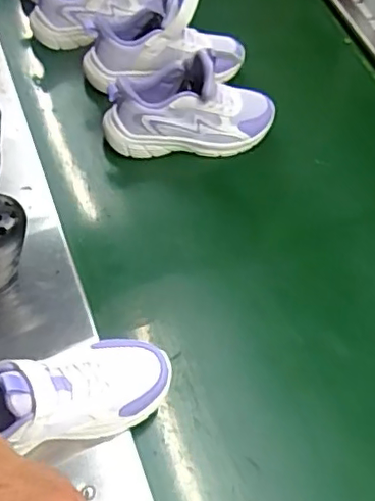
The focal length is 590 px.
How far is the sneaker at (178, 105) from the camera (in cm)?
81.0
